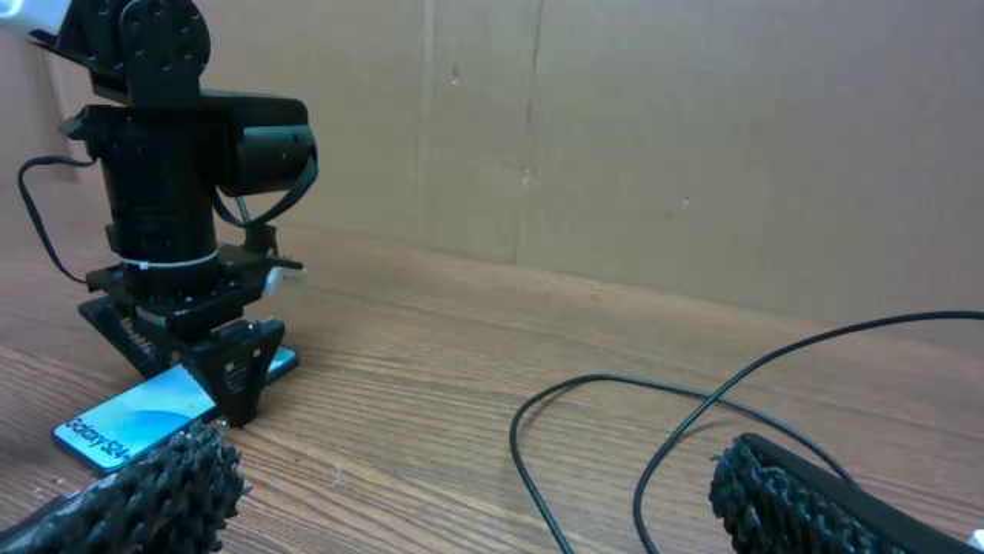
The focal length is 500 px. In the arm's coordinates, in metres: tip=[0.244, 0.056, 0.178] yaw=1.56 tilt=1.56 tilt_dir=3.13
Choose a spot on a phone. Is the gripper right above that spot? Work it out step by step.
Phone: at (117, 431)
Spot straight below the gripper: below the image
Error right in the image: about -0.241 m
Error up in the image: about 0.186 m
Image right, in the arm's axes = (cos(yaw), sin(yaw)) = (cos(1.56), sin(1.56)) = (0.011, 1.000)
Image up, in the arm's axes = (-sin(yaw), cos(yaw)) = (-1.000, 0.011)
Move = error right * image right + error up * image up = -0.241 * (0.011, 1.000) + 0.186 * (-1.000, 0.011) = (-0.189, -0.239) m
New position = tip + move = (0.244, 0.056) + (-0.189, -0.239) = (0.055, -0.183) m
Length of the move = sqrt((-0.189)^2 + (-0.239)^2) = 0.305 m
Lined up (within 0.02 m)? 0.305 >= 0.02, so no
